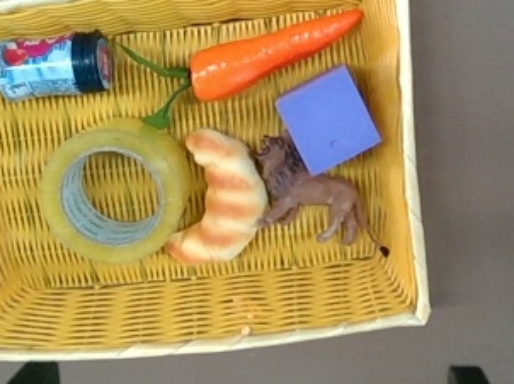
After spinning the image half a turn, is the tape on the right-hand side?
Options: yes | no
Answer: yes
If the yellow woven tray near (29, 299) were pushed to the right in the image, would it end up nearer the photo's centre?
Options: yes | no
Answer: yes
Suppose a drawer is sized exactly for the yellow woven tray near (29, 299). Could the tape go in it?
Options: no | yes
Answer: yes
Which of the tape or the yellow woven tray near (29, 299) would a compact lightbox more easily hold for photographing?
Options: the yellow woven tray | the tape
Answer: the tape
